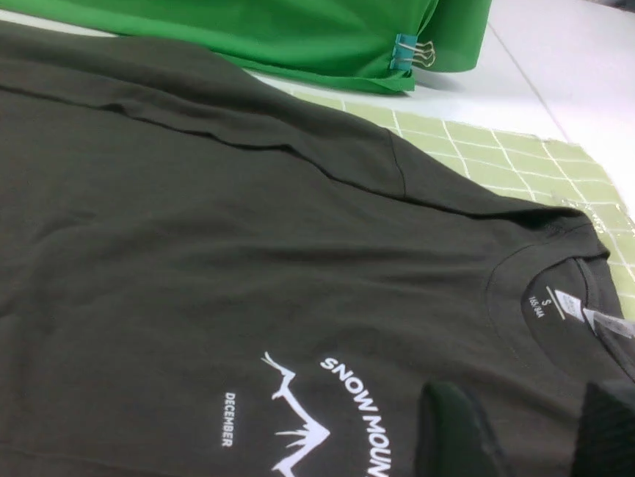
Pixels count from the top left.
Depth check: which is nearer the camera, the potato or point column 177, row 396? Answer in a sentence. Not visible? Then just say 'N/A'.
N/A
Which is farther out, point column 29, row 400 or point column 591, row 320? Answer in a sentence.
Point column 591, row 320 lies farther out.
Give an estimate of the distance between point column 524, row 321 and the round neckline near column 560, row 303. Tell me briefly. Not visible? Then just say 'N/A'.
Estimated: 3.9 cm.
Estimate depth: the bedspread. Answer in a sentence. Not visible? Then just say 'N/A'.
N/A
